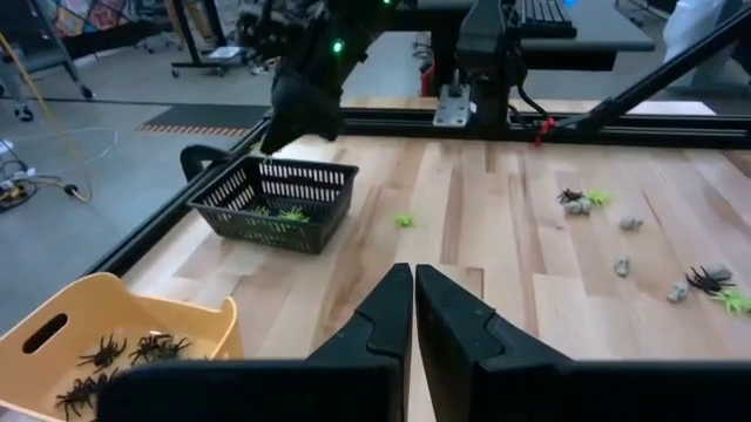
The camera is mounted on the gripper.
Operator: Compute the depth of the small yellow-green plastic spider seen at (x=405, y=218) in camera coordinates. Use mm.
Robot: Around 432 mm.
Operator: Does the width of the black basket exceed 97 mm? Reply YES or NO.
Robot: YES.
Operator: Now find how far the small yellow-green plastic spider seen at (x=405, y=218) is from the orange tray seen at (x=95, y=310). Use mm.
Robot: approx 298 mm
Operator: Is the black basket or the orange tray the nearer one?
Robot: It looks like the orange tray is nearer.
